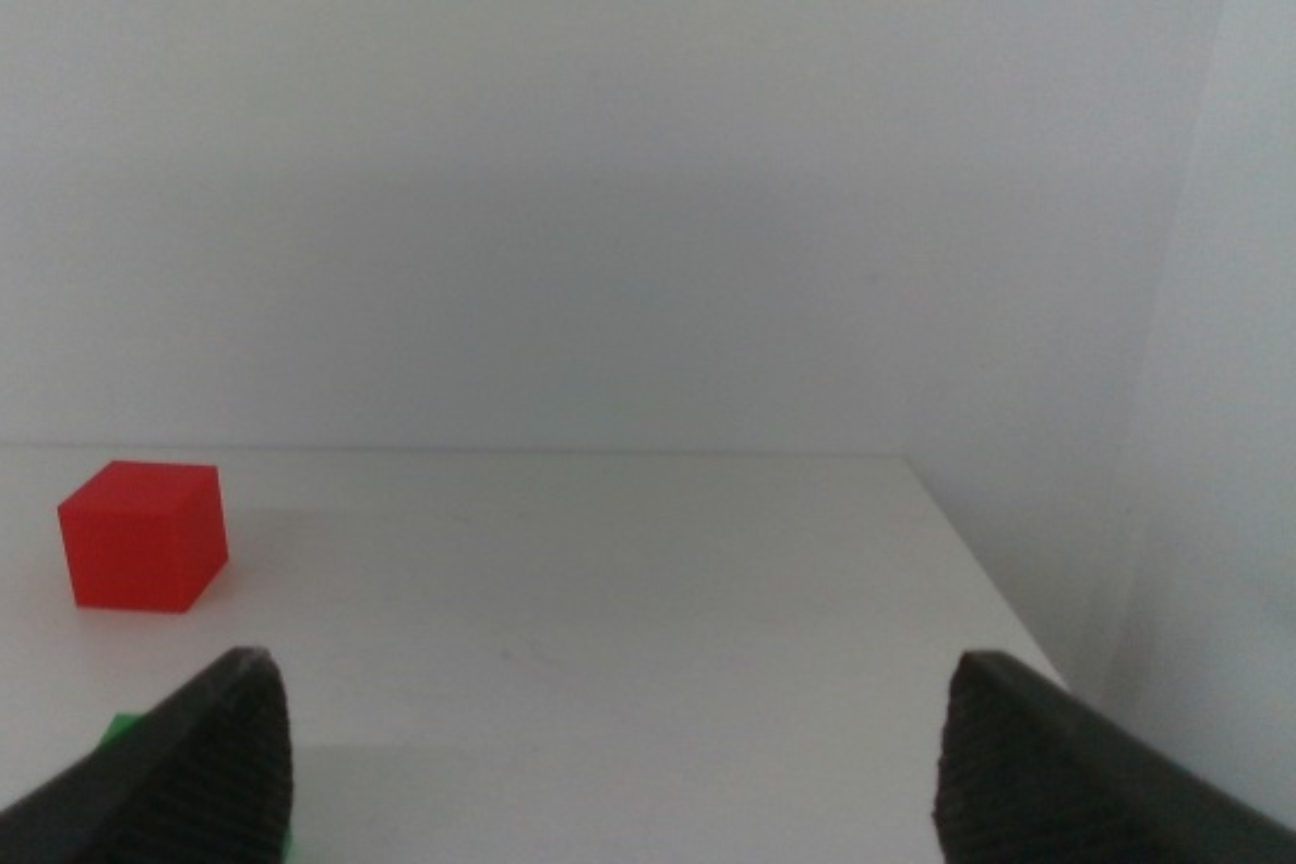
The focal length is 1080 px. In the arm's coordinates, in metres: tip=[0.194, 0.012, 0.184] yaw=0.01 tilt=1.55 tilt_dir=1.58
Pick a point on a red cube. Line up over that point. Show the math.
Red cube: at (142, 536)
Spot straight below the gripper: below the picture
Gap right in the picture ≈ -0.191 m
Gap up in the picture ≈ 0.340 m
Picture right, in the arm's axes = (cos(yaw), sin(yaw)) = (cos(0.01), sin(0.01)) = (1.000, 0.010)
Picture up, in the arm's axes = (-sin(yaw), cos(yaw)) = (-0.010, 1.000)
Move = gap right * picture right + gap up * picture up = -0.191 * (1.000, 0.010) + 0.340 * (-0.010, 1.000) = (-0.194, 0.338) m
Goal = tip + move = (0.194, 0.012) + (-0.194, 0.338) = (0.000, 0.350) m
Distance to move = sqrt((-0.194)^2 + 0.338^2) = 0.390 m
Lined up before moving (within 0.02 m)? 0.390 >= 0.02, so no
